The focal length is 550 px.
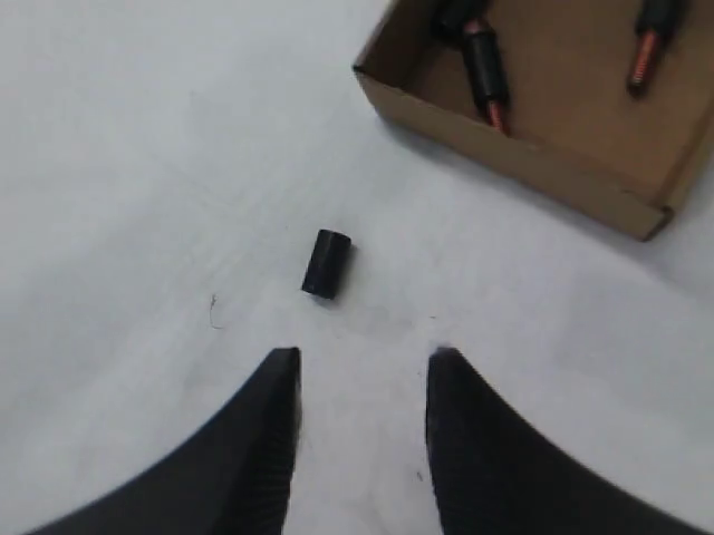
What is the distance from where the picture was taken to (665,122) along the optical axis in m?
0.253

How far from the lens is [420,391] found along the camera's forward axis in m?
0.261

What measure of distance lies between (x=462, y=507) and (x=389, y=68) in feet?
0.720

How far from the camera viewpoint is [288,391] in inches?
4.08

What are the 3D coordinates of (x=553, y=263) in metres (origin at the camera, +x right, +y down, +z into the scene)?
(0.089, 0.009, 0.257)

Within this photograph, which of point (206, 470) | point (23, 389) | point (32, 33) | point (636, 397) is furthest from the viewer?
point (32, 33)

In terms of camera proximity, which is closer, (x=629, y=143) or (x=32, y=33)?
(x=629, y=143)

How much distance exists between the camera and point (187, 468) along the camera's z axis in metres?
0.073

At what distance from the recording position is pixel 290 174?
0.297m

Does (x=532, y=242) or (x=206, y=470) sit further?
(x=532, y=242)

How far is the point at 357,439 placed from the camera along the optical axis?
26.4cm

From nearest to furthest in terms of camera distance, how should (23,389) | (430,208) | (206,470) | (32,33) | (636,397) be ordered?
1. (206,470)
2. (636,397)
3. (430,208)
4. (23,389)
5. (32,33)

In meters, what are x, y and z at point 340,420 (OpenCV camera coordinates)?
(-0.011, 0.086, 0.268)

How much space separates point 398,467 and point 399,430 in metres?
0.016

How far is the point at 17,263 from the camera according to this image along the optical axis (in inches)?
13.03

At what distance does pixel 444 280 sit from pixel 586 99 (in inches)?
4.33

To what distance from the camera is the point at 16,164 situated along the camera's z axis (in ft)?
1.130

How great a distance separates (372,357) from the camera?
27.0 cm

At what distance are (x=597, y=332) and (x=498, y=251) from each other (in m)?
0.057

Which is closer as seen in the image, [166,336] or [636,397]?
[636,397]

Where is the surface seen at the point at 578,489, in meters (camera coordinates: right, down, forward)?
(0.027, 0.031, 0.069)

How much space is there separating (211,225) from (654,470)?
24.3 cm

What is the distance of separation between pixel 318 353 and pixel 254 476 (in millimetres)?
198
